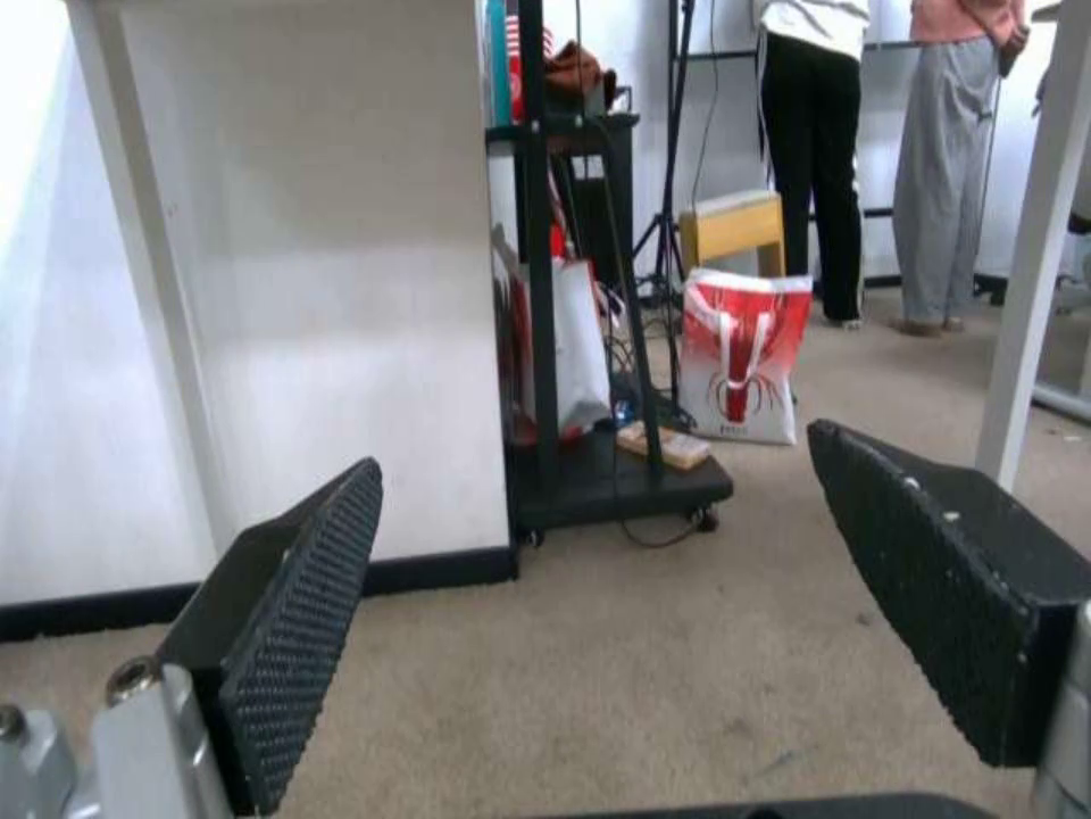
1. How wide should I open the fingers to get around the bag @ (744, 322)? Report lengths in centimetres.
The bag @ (744, 322) is roughly 25.7 cm across.
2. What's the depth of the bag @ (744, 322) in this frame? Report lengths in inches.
The bag @ (744, 322) is at a depth of 51.3 in.
